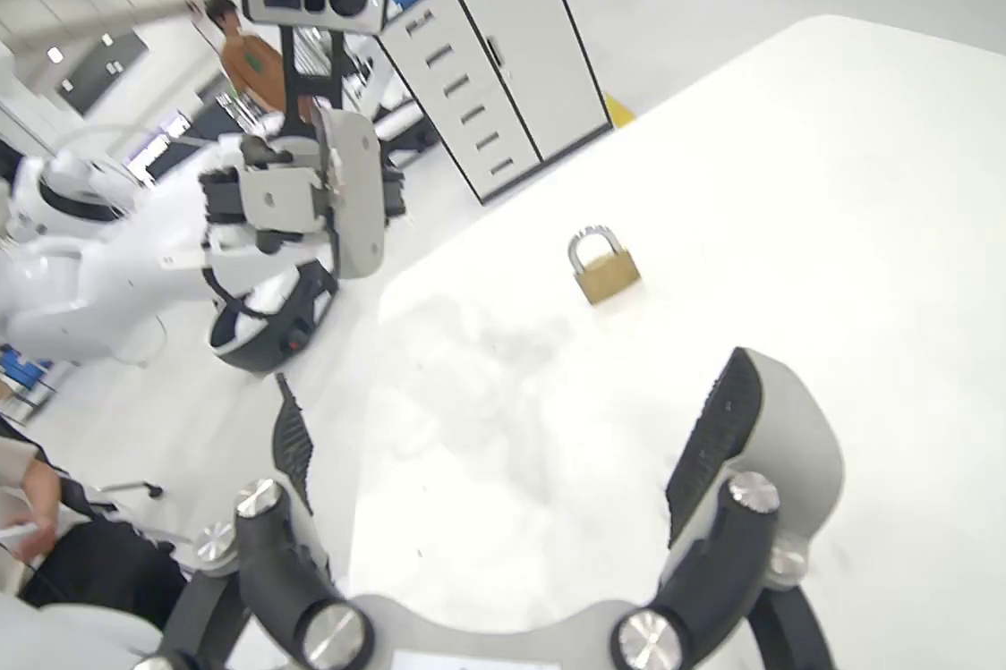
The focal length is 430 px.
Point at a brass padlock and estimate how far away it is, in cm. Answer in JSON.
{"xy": [610, 274], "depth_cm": 32.7}
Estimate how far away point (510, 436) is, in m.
0.31
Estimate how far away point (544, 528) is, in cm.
24.9
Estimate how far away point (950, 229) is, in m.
0.22
